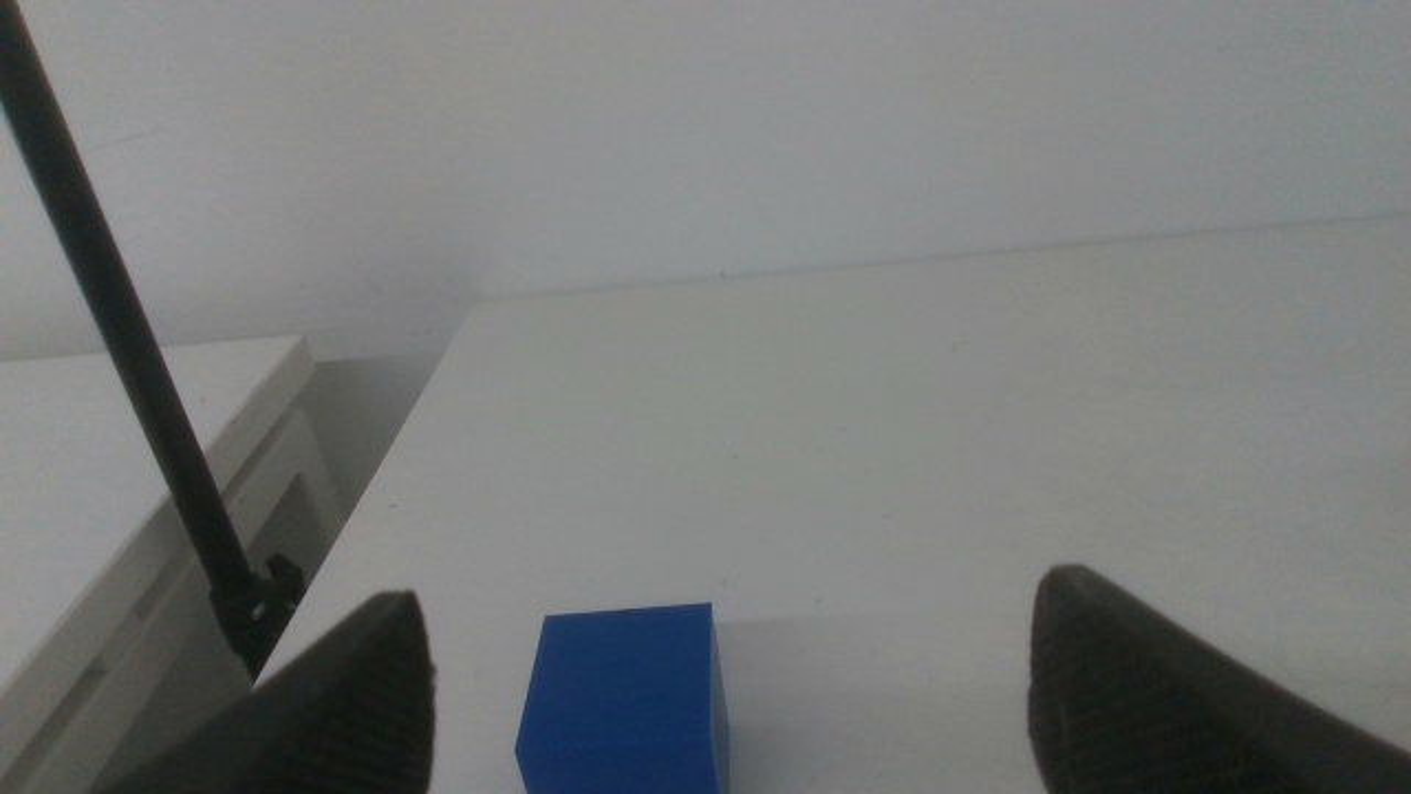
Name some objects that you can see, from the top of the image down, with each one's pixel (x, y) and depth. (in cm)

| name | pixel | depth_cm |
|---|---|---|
| white cabinet | [102, 587] | 43.3 |
| black pole | [250, 612] | 49.4 |
| blue box | [618, 702] | 26.8 |

